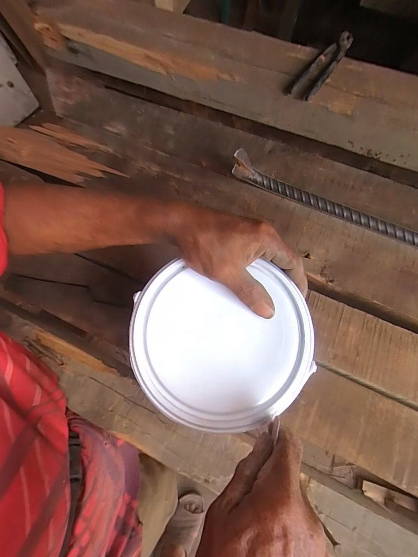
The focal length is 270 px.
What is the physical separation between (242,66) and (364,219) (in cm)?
36.9

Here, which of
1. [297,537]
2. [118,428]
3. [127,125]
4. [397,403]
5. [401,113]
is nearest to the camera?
[297,537]

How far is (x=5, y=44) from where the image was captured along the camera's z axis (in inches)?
57.36

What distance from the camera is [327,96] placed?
1.575ft

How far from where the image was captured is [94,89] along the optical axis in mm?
627

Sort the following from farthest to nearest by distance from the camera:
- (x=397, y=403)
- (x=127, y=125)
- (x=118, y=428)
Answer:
(x=127, y=125), (x=397, y=403), (x=118, y=428)

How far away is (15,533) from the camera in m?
0.21

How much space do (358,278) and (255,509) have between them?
428 millimetres

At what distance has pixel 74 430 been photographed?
13.83 inches

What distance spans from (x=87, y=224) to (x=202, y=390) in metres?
0.21

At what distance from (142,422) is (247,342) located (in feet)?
0.71

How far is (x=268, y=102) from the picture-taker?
521mm

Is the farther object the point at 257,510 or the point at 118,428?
the point at 118,428

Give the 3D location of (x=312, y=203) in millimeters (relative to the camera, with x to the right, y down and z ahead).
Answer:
(205, -149, 527)

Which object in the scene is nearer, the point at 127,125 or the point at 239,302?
the point at 239,302

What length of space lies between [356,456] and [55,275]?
1.885 feet

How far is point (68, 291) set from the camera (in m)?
0.48

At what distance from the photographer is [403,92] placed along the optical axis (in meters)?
0.48

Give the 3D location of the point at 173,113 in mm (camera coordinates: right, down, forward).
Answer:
(-83, -388, 626)

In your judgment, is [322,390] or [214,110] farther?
[214,110]

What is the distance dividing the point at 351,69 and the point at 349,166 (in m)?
0.17

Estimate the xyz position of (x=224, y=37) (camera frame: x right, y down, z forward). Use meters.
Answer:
(0.031, -0.471, 0.520)

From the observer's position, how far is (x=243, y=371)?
0.833 ft
